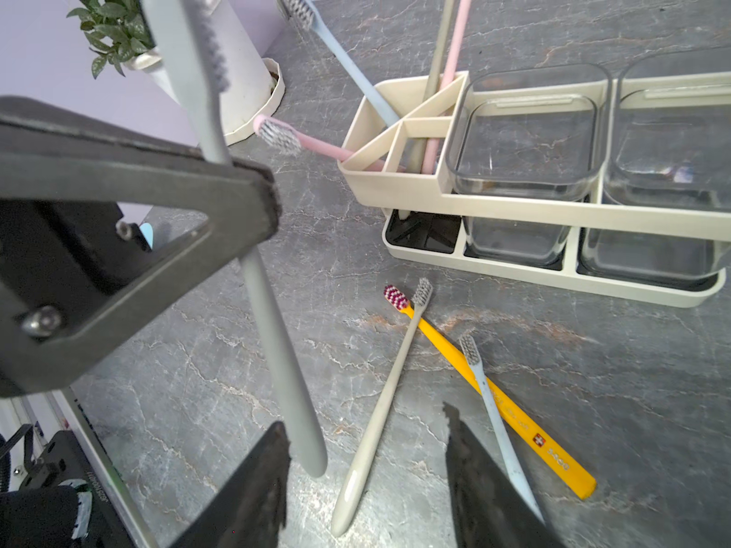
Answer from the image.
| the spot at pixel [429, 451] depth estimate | 22.3 cm |
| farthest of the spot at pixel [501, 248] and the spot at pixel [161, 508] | The spot at pixel [161, 508] |
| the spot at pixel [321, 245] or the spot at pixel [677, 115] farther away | The spot at pixel [321, 245] |
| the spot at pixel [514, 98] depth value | 19.5 cm |
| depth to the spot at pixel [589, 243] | 20.6 cm |
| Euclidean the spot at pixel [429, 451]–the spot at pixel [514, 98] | 23.0 cm |
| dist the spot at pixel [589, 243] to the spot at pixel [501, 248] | 5.4 cm |
